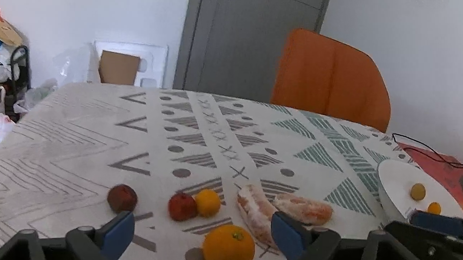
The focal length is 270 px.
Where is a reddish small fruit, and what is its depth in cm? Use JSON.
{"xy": [181, 203], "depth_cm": 21.8}
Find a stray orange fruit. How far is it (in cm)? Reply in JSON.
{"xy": [229, 246], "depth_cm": 17.6}
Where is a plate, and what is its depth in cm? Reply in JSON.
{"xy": [398, 175], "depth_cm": 32.8}
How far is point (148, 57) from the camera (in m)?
1.507
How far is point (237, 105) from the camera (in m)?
0.451
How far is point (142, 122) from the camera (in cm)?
34.0
